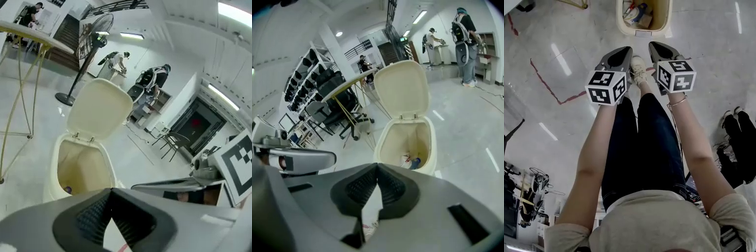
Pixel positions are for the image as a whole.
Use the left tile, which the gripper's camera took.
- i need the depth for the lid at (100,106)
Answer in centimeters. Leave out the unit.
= 32.8
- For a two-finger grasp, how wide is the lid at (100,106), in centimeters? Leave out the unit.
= 18.2
